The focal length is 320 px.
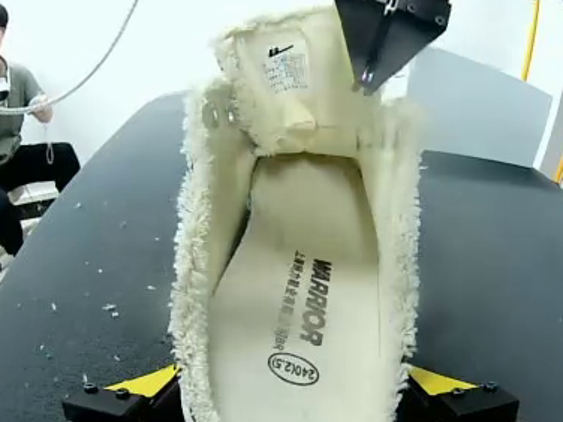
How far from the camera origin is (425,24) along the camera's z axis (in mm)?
99

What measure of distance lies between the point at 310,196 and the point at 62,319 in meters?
0.149

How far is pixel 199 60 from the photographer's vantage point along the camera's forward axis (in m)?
1.329

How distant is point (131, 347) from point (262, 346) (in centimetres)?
7.2

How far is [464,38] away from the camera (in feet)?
4.321

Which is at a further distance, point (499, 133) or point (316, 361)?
point (499, 133)

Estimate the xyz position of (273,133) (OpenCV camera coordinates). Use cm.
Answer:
(-0.4, -3.9, 15.5)

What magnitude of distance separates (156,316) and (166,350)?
0.073ft

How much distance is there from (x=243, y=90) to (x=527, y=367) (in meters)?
0.204

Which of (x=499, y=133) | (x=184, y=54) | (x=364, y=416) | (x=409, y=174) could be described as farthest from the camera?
(x=184, y=54)

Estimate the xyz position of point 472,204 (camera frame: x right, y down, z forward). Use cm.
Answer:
(18.6, -1.3, 26.9)

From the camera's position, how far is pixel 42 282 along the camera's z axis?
156mm

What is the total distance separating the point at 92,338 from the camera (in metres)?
0.126

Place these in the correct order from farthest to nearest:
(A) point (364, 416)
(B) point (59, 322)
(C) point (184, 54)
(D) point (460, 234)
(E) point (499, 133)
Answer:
(C) point (184, 54) > (E) point (499, 133) > (D) point (460, 234) > (B) point (59, 322) > (A) point (364, 416)

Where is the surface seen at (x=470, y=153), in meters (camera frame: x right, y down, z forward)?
(0.275, -0.095, 0.400)

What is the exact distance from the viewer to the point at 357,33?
10.4 centimetres

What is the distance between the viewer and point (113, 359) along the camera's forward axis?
4.63 inches

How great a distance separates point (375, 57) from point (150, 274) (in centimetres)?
15.7

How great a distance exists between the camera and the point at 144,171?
29.1cm

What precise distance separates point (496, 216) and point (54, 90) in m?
1.865

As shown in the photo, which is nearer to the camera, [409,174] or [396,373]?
[396,373]

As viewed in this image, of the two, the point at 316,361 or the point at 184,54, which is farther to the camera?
the point at 184,54

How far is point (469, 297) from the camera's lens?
0.161m
